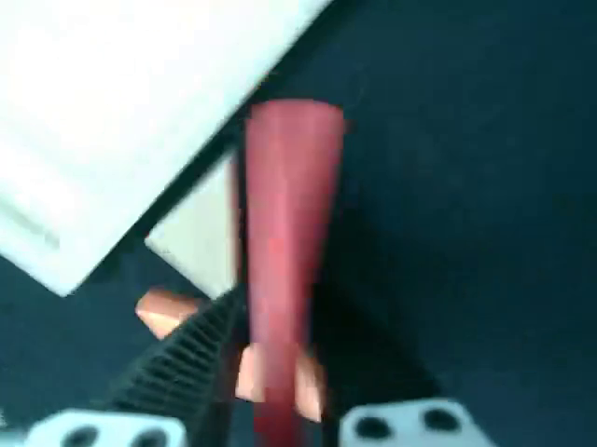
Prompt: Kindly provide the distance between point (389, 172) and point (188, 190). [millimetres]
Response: 49 mm or so.

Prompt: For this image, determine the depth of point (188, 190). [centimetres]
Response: Depth: 10.6 cm.

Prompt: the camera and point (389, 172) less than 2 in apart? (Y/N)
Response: N.

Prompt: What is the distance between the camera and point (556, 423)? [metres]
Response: Looks like 0.141 m.

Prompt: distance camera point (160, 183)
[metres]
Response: Roughly 0.105 m.

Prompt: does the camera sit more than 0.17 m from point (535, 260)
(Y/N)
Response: N.

